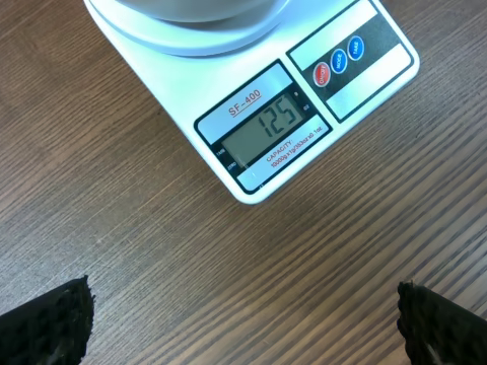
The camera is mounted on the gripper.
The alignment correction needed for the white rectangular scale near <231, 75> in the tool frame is 1.3 centimetres to the left and 4.3 centimetres up.
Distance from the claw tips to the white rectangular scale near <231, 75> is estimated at 14.3 centimetres.
